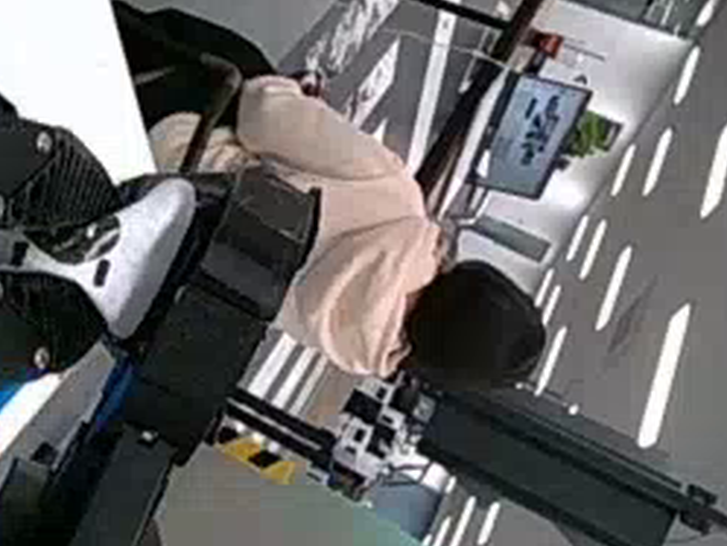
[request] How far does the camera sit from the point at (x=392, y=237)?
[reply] roughly 0.998 m
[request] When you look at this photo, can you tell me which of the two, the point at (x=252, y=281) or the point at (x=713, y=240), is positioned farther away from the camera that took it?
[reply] the point at (x=713, y=240)
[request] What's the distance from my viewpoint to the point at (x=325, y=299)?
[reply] roughly 1.015 m
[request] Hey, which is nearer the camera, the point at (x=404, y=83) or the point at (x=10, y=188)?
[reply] the point at (x=10, y=188)
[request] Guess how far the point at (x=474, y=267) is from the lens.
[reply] roughly 1.137 m
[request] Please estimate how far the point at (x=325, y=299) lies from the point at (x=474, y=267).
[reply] roughly 0.289 m
